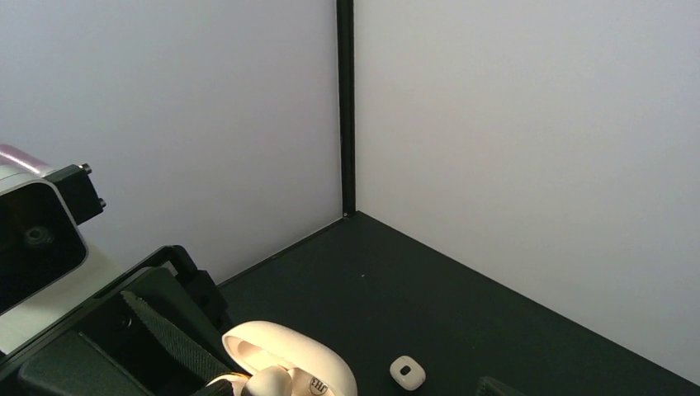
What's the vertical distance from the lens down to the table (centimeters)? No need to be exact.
The camera is at 54cm.
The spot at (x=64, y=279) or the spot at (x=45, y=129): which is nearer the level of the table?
It's the spot at (x=45, y=129).
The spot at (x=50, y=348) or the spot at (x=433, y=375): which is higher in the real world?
It's the spot at (x=50, y=348).
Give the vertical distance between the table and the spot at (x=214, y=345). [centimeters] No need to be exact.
It's 43cm up.
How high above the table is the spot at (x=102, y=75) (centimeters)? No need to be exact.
Its height is 45cm.
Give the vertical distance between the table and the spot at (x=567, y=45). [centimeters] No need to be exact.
Its height is 48cm.
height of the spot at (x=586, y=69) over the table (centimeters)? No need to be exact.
Its height is 44cm.
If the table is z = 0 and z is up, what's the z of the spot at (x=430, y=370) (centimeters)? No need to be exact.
It's 0cm up.
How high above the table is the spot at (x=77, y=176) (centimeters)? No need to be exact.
It's 48cm up.
